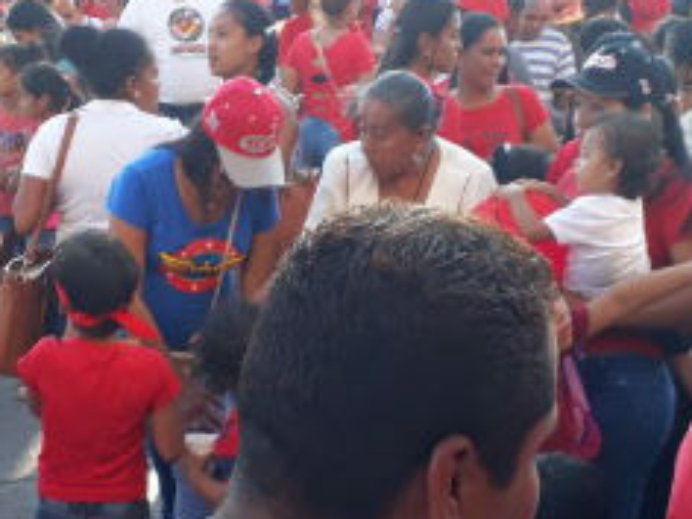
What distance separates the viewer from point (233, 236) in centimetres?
443

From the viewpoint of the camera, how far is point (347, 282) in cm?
117

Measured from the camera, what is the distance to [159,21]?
8.74 meters

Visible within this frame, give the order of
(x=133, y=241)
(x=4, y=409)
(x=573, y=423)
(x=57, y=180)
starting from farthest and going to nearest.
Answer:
(x=4, y=409) → (x=57, y=180) → (x=133, y=241) → (x=573, y=423)

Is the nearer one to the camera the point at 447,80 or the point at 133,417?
the point at 133,417

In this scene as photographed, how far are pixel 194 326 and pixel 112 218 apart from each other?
0.44 m

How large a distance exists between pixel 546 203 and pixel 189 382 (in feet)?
3.82

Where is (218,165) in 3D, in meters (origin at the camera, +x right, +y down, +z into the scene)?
(-0.40, -0.29, 4.35)

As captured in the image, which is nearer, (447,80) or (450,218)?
(450,218)

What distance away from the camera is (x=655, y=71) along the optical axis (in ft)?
15.5

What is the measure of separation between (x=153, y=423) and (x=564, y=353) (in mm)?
1206

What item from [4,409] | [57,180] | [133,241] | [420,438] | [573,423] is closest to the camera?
[420,438]

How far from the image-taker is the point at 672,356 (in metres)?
4.01

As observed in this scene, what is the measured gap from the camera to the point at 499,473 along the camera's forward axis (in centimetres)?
120

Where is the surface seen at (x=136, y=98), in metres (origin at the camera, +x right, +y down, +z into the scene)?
(-0.81, -0.62, 5.37)

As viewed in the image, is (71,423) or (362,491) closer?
(362,491)

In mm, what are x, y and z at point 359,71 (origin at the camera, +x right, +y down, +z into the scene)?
(69, -1037, 7820)

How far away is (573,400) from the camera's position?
3.55m

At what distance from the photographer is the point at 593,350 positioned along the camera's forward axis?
150 inches

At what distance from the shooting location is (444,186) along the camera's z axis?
427cm

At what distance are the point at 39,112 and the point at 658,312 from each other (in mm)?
3151

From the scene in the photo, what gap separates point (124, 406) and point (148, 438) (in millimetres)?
224

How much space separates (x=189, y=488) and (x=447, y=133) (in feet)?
7.05
